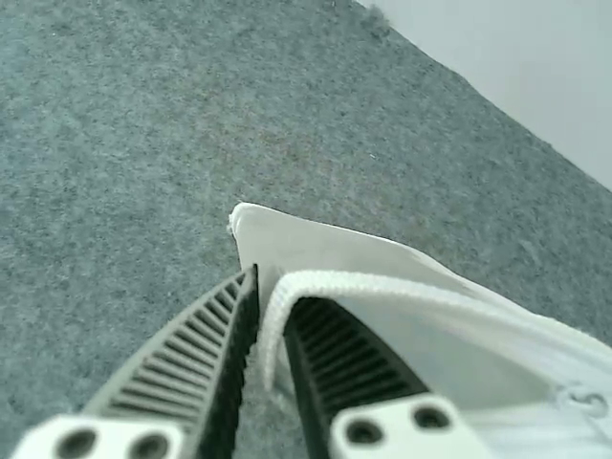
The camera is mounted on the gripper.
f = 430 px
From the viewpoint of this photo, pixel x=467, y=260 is 34.0 cm away.
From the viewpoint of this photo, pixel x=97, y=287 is 25.9 cm away.
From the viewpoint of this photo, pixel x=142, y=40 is 33.9 cm away.
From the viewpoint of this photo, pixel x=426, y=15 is 41.4 cm away.
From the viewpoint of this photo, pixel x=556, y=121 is 40.7 cm away.
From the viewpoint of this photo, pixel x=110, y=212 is 27.8 cm away.
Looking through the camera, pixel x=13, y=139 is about 28.3 cm away.
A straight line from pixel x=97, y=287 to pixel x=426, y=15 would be 37.3 cm long.
